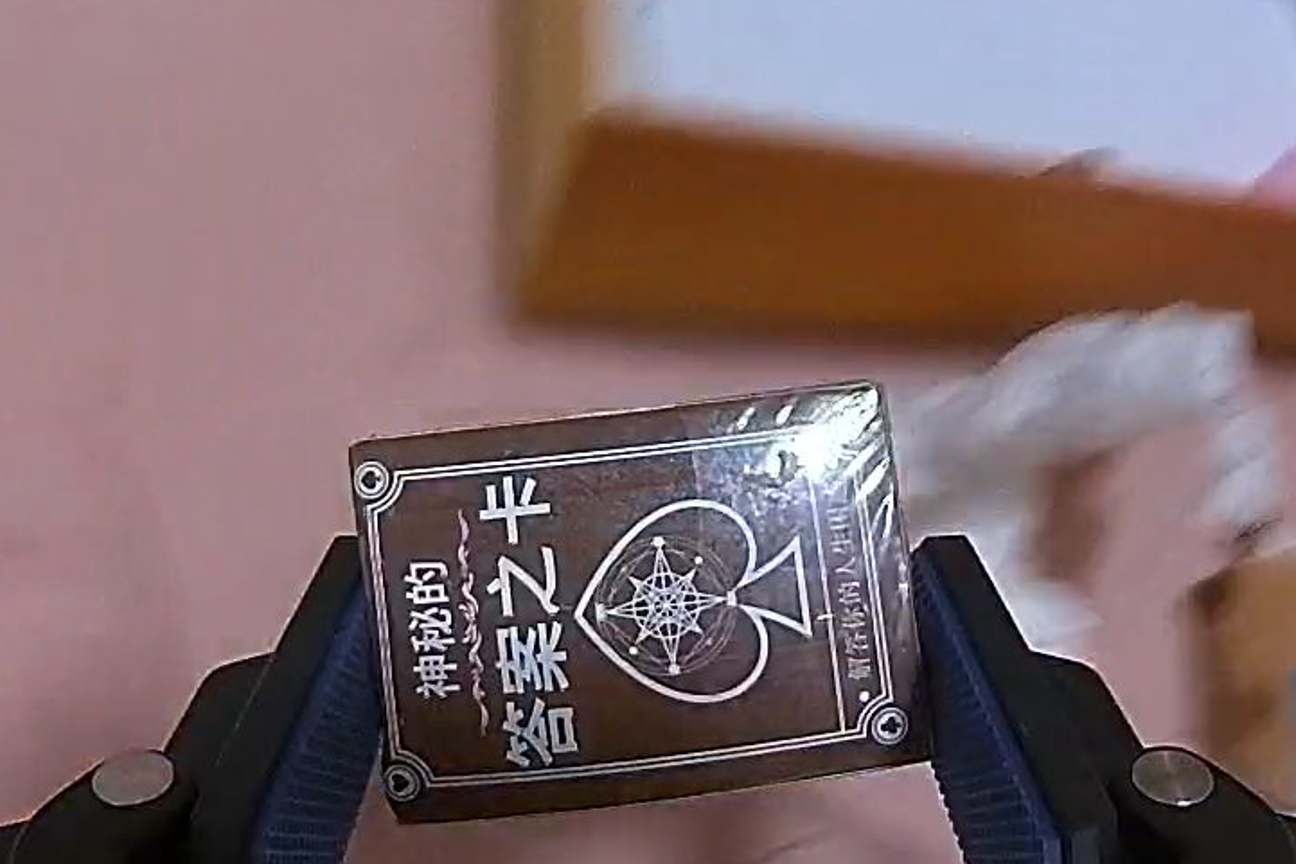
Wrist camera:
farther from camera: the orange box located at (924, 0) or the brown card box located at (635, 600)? orange box
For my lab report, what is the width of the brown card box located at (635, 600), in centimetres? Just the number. 4.9
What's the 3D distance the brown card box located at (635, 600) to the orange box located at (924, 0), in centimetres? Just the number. 18.1
